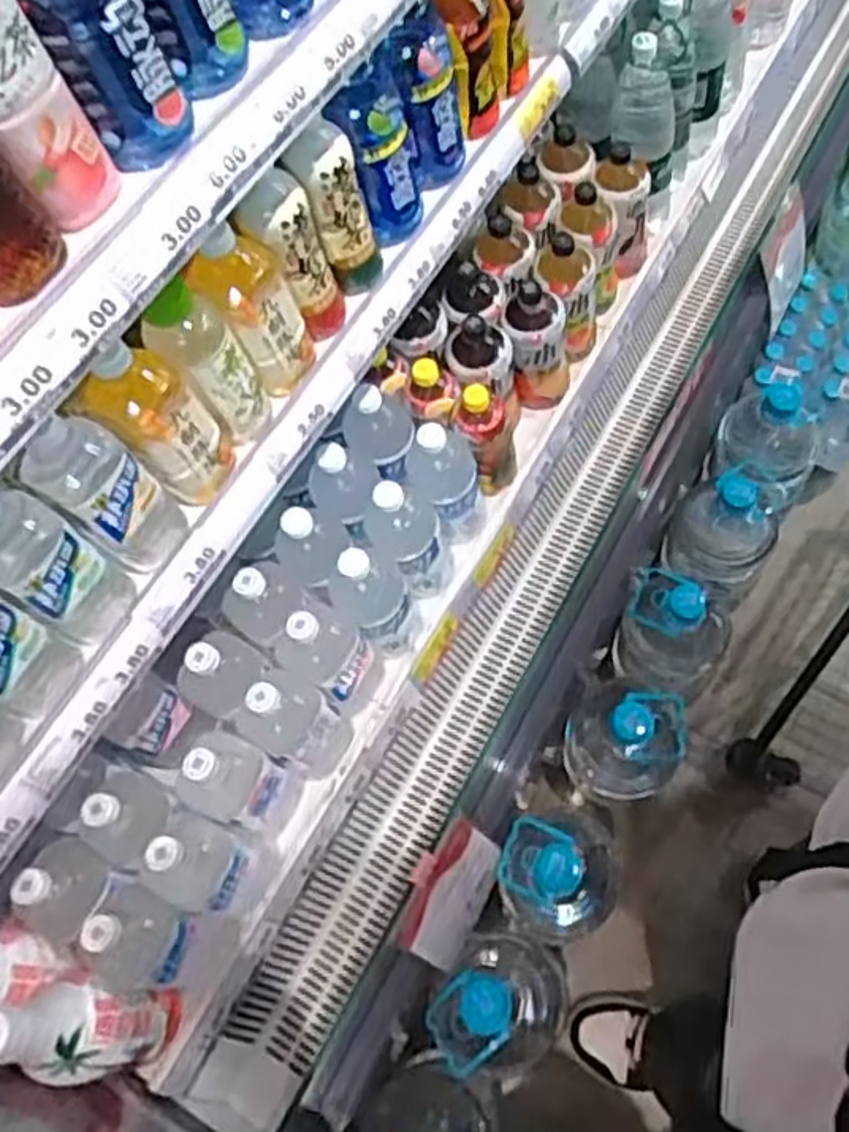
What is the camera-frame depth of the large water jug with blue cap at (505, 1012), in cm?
116.5
